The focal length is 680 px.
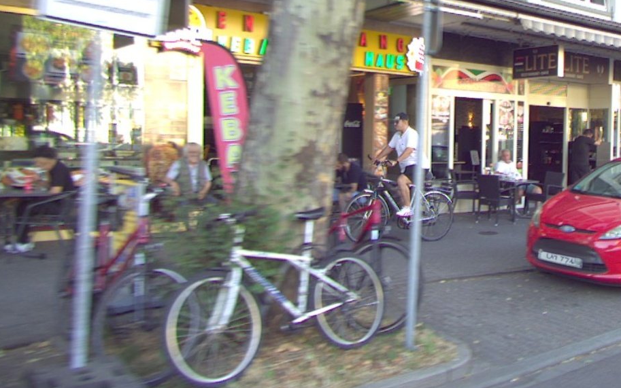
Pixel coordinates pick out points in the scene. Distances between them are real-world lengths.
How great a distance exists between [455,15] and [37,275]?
24.8 feet

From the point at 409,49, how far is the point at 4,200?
21.8 feet

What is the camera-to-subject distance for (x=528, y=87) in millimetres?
14727

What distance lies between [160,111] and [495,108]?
6.76 metres

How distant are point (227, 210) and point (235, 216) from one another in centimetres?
11

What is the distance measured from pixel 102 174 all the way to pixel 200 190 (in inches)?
202

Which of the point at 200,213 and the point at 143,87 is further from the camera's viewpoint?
the point at 143,87

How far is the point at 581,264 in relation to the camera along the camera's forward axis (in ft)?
22.0

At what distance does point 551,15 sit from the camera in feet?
35.7

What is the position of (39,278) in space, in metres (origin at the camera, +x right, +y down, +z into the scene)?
(-2.52, 0.77, 7.01)

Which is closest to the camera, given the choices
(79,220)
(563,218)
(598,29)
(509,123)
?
(79,220)

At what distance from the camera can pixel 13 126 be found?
14.4 m

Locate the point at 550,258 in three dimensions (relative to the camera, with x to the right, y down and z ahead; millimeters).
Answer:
(2589, 679, 7021)

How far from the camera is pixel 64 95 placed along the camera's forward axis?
14178mm

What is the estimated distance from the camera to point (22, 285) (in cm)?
675

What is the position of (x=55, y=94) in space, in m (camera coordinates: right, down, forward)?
(-4.83, -1.87, 13.95)

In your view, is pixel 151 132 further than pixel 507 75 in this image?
No

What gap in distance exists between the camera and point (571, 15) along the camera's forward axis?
10908mm

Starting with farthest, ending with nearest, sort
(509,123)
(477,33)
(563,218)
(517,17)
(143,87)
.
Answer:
(509,123), (477,33), (517,17), (143,87), (563,218)

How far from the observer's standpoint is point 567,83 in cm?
1543

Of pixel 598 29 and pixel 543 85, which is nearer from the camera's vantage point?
pixel 598 29

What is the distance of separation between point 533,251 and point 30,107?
1108 centimetres

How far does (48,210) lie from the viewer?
8446 millimetres
